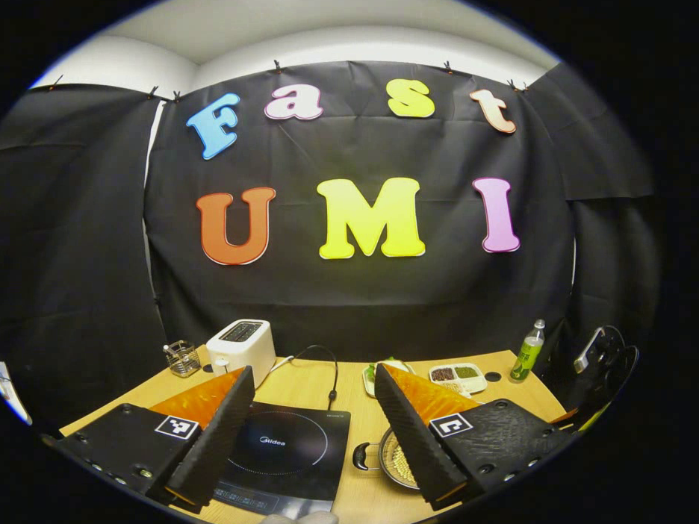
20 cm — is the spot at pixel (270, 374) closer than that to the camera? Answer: No
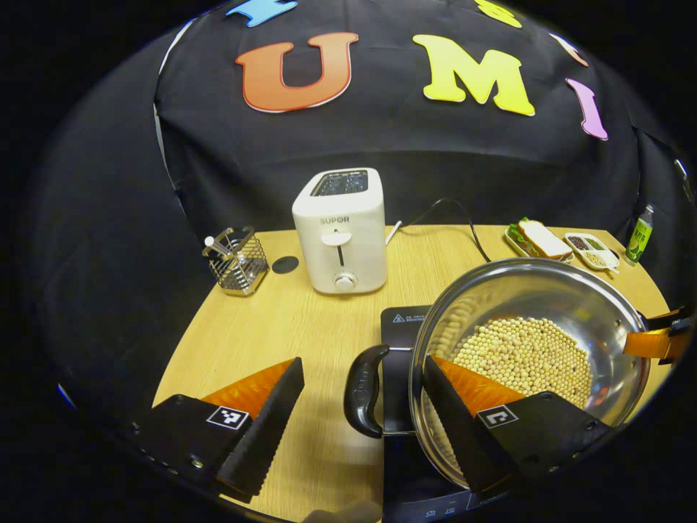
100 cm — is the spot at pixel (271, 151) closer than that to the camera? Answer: Yes
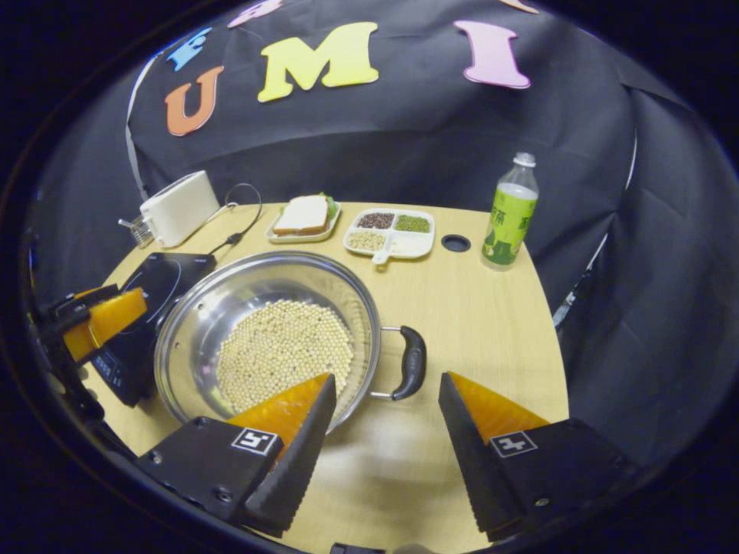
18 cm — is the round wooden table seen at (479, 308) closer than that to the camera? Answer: No
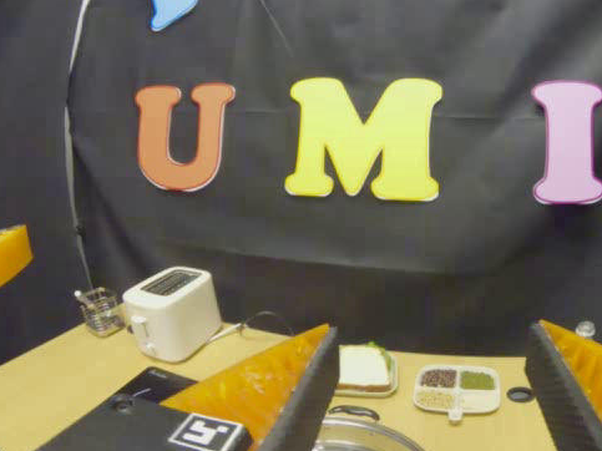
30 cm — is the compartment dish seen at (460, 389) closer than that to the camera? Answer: No
